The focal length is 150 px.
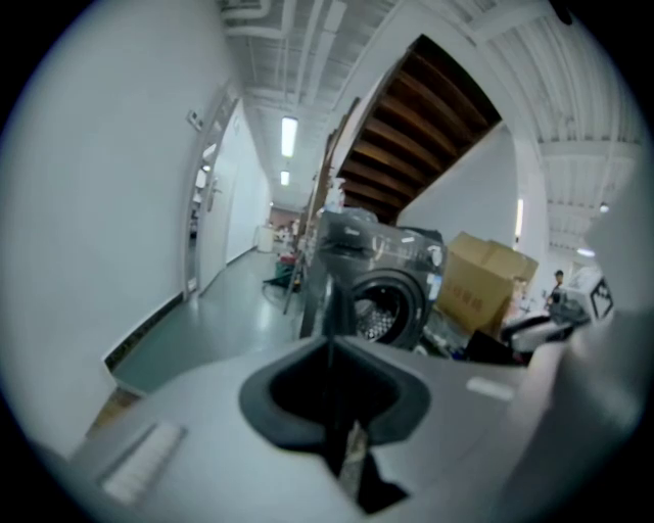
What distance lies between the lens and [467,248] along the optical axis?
2.872ft

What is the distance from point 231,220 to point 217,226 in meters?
0.525

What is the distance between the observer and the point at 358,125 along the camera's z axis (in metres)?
1.221

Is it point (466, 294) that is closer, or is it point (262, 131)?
point (466, 294)

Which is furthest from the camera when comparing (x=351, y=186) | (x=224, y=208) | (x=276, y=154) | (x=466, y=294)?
(x=276, y=154)

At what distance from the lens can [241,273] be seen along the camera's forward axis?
6.824ft

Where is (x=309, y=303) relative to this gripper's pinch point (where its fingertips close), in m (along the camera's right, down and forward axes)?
(-0.072, 0.088, 0.389)

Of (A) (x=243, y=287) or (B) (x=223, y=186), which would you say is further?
(A) (x=243, y=287)

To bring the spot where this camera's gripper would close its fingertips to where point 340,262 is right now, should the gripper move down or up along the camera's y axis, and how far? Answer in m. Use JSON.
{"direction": "up", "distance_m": 0.052}

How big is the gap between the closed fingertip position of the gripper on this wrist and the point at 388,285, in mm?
488

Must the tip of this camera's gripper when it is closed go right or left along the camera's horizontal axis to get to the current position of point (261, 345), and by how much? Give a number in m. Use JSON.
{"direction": "left", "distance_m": 0.488}

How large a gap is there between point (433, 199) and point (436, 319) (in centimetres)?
155.9

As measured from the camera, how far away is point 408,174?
165.9cm

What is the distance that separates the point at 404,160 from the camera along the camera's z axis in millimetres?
1590

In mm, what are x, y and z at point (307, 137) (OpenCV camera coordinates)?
(-374, -2182, 2247)

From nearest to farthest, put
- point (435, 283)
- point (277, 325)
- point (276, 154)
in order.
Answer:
point (435, 283), point (277, 325), point (276, 154)

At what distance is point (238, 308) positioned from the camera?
1280mm

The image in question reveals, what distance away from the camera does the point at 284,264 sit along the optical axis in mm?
1912

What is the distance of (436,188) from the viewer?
1721 millimetres

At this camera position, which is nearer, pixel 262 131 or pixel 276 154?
pixel 262 131

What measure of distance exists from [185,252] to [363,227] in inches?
56.75

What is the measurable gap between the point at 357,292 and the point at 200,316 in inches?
50.38

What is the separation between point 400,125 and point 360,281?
5.706 ft

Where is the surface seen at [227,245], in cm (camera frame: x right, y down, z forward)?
(-144.3, -22.9, 196.0)

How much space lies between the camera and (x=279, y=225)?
3763mm

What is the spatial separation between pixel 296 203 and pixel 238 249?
197.5 cm

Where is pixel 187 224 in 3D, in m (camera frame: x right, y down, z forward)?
(-1.184, -0.316, 1.005)
